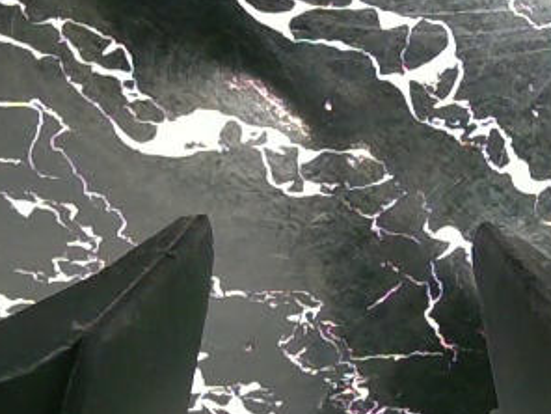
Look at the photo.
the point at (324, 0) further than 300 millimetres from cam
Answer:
Nope.
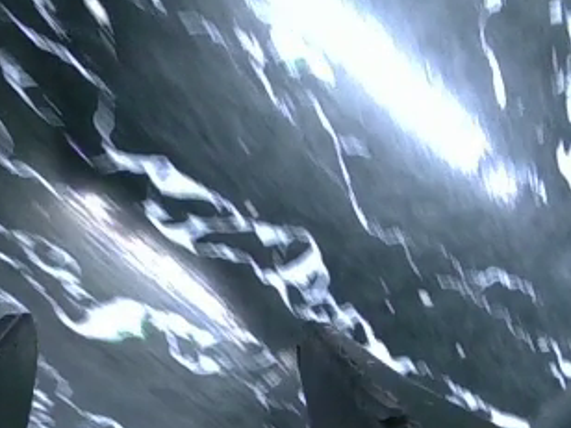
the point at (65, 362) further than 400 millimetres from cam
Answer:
Nope.
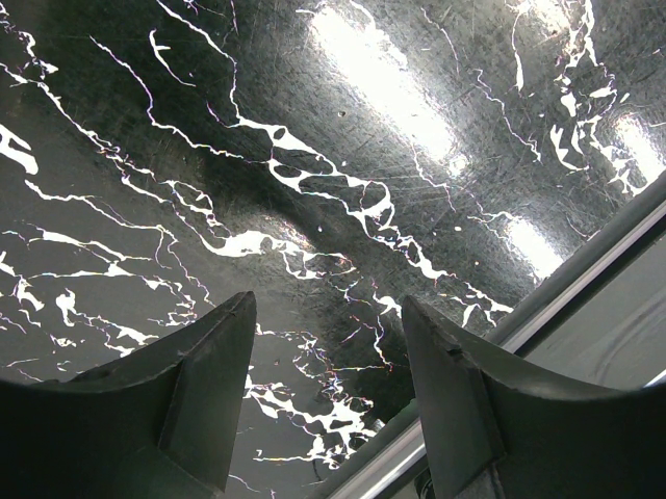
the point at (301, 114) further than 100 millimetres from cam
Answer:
Yep.
